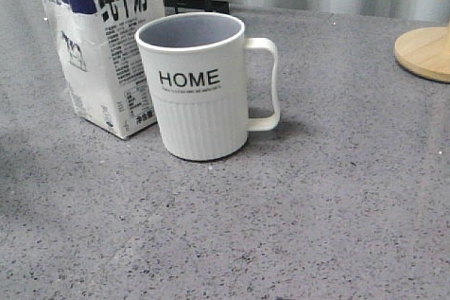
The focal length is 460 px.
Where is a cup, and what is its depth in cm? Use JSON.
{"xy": [193, 51], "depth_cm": 31.5}
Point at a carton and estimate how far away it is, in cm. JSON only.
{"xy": [94, 26], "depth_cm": 34.9}
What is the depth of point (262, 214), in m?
0.329
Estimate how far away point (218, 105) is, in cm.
35.1
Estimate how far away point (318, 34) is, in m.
0.602
